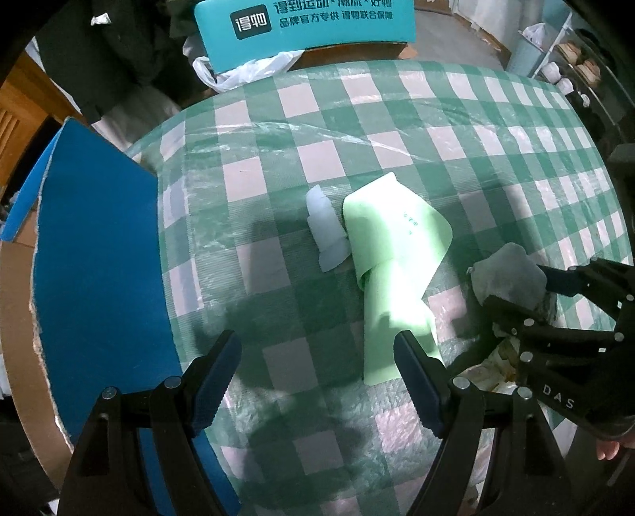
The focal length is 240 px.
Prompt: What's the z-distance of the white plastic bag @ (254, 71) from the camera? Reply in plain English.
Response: Seen from the camera, the white plastic bag @ (254, 71) lies at a depth of 26.3 cm.

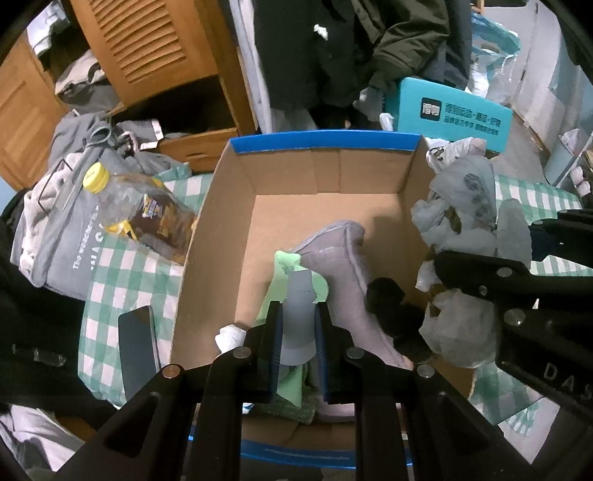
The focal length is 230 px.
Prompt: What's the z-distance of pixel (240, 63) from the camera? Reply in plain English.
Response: Seen from the camera, pixel (240, 63) lies at a depth of 49.8 cm.

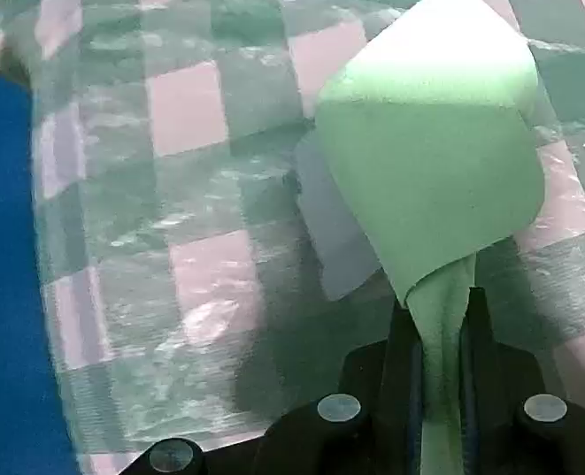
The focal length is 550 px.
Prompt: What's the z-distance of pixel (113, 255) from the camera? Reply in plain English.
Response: Seen from the camera, pixel (113, 255) lies at a depth of 19.8 cm.

